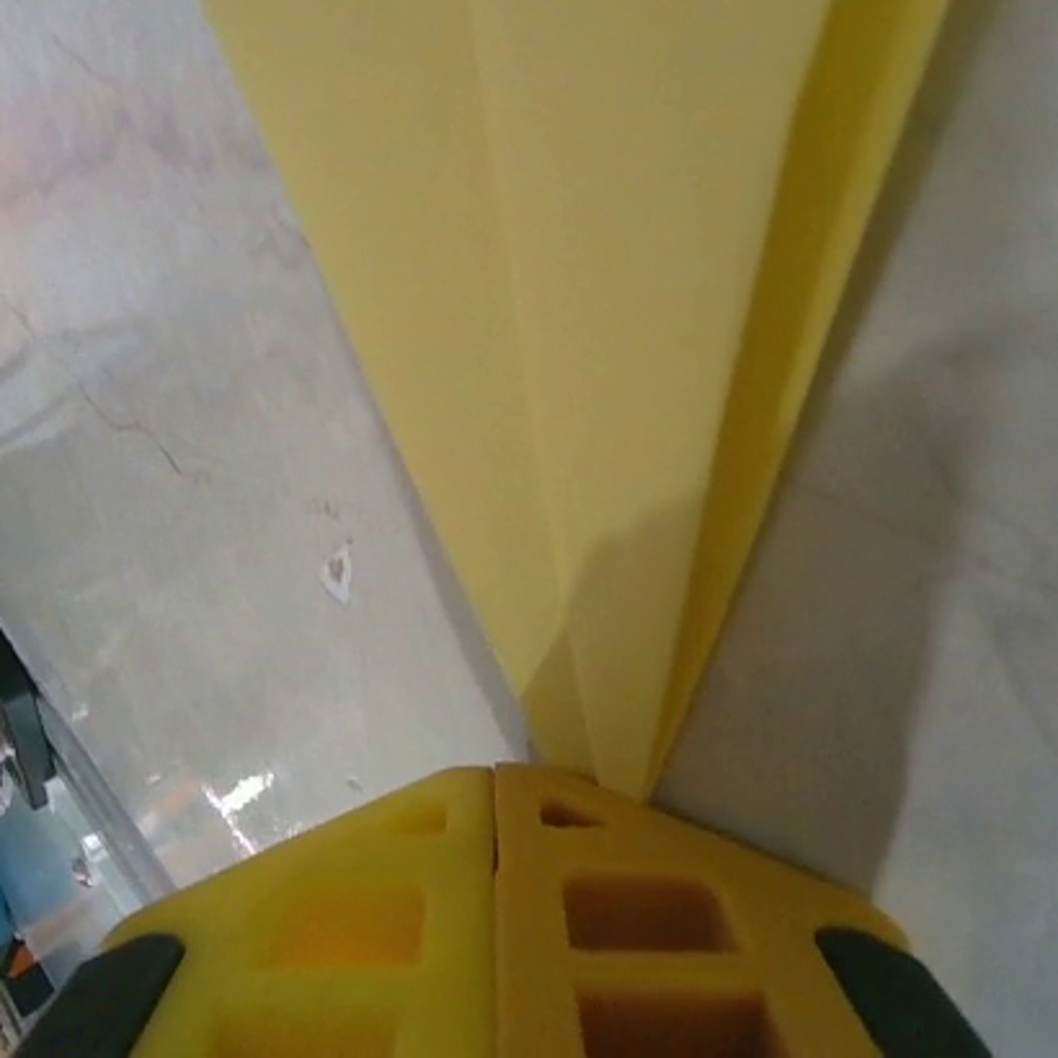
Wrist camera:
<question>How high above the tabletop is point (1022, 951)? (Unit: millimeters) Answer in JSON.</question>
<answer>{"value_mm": 0}</answer>
